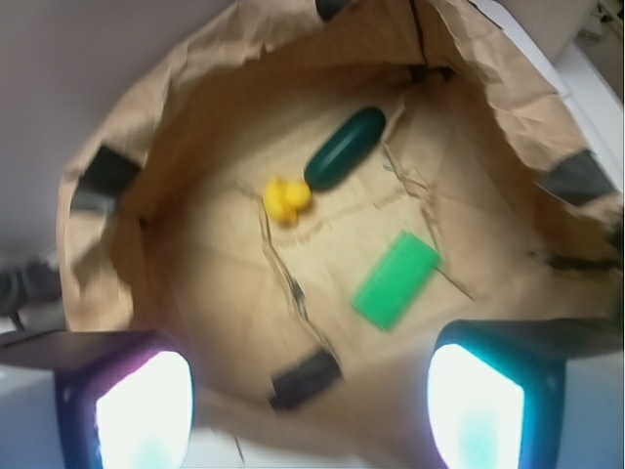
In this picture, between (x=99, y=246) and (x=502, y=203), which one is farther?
(x=502, y=203)

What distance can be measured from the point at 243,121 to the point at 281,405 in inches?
8.01

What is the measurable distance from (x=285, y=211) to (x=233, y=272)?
0.06 meters

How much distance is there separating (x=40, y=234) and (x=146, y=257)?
0.13 metres

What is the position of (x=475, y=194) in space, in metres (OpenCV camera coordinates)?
(0.120, -0.030, 0.213)

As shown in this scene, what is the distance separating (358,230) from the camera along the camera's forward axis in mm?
227

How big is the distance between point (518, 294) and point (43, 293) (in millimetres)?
363

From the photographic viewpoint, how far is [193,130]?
219mm

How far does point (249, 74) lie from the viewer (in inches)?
7.90

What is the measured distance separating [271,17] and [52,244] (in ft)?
0.94

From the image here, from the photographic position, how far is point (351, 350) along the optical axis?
0.698 ft

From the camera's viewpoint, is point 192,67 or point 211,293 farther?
point 211,293

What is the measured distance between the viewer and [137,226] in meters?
0.23

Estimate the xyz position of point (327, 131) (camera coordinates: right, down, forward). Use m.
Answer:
(0.023, -0.081, 0.240)

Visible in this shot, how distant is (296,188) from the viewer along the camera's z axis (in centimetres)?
22.4

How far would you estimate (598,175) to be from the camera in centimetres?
10.9

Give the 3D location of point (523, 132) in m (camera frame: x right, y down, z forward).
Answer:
(0.092, -0.043, 0.125)

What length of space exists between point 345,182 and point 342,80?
0.07m

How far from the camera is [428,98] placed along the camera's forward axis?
223 millimetres

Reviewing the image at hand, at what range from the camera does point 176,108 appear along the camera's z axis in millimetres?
189
